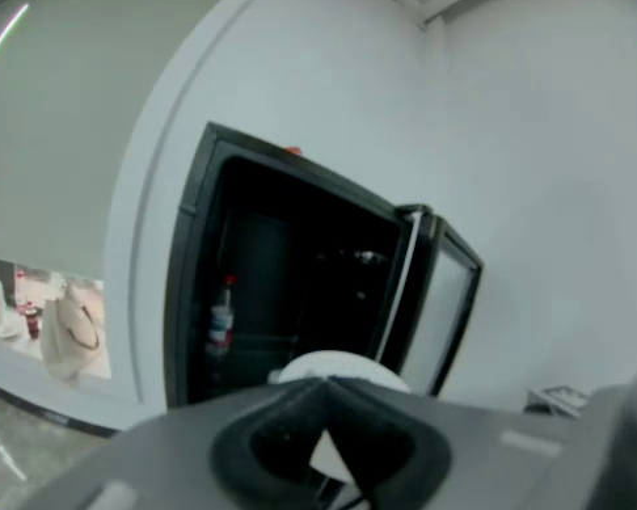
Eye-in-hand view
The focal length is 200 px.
1. How much deeper does the spot at pixel [493, 184] sit in the image than the spot at pixel [195, 177]? A rough figure will do. Answer in a sentence.
The spot at pixel [493, 184] sits deeper in the scene than the spot at pixel [195, 177], by 34 centimeters.
2. How far away does the spot at pixel [165, 251] sit from the point where this was shot? A rough figure will do. Answer in a sentence.
The depth at the spot at pixel [165, 251] is 49 centimeters.
3. Does the spot at pixel [393, 159] fall at a range of less than 60 centimeters from the camera?
no
4. The spot at pixel [455, 154] — depth? A rough figure will do. Answer in a sentence.
In camera coordinates, the spot at pixel [455, 154] has a depth of 68 centimeters.
